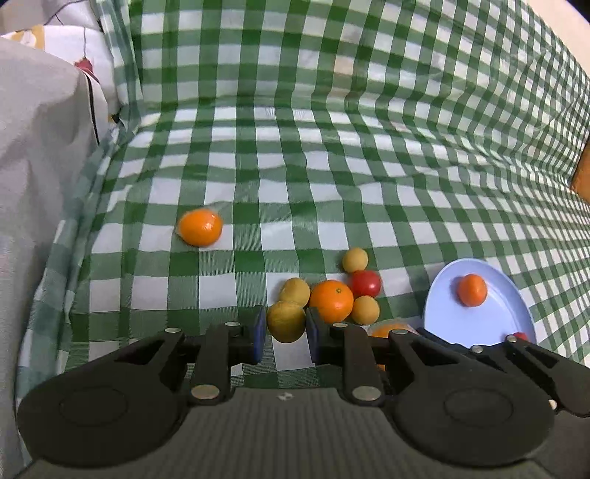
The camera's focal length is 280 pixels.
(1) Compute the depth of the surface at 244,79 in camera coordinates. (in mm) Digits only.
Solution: 358
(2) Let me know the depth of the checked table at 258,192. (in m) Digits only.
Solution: 0.295
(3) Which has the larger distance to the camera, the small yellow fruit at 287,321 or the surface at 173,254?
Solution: surface at 173,254
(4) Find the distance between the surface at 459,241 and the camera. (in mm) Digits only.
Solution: 311
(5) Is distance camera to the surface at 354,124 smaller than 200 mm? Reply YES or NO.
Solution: NO.
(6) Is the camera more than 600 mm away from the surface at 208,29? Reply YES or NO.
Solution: NO.
